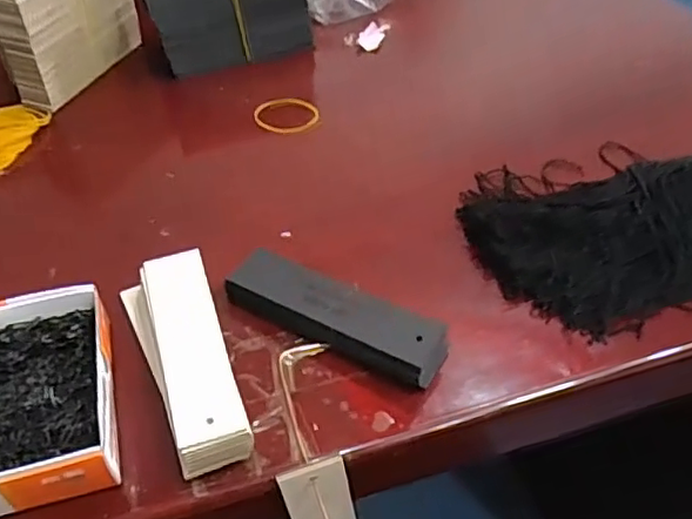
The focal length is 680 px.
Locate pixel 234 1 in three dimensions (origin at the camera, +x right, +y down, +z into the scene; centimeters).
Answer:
(-9.1, -20.8, 55.8)

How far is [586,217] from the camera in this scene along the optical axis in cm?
42.0

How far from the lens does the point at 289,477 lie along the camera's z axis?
0.32m

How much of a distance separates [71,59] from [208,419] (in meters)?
0.38

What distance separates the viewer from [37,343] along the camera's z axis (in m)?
0.36

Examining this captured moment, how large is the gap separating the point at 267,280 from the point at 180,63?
269mm

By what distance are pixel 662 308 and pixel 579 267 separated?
0.160ft

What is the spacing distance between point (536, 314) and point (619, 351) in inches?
1.89

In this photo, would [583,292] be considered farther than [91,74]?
No

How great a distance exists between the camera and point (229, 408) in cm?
32.3

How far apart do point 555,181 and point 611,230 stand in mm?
71

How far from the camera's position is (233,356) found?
1.226 ft

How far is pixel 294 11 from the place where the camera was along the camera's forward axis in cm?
58.5

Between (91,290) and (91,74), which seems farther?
(91,74)

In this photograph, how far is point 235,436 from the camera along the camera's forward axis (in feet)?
1.03

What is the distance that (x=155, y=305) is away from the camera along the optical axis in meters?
0.36

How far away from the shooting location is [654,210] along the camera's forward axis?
416 millimetres

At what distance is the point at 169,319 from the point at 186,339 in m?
0.02

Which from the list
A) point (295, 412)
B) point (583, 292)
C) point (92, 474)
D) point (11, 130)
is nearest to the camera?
point (92, 474)

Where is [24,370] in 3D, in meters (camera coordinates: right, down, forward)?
(-0.168, 0.058, 0.349)

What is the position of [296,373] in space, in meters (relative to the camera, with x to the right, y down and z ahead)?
(-0.027, 0.062, 0.365)

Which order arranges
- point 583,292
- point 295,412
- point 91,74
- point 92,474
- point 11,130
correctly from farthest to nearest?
point 91,74 → point 11,130 → point 583,292 → point 295,412 → point 92,474

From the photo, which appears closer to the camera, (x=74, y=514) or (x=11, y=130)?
(x=74, y=514)
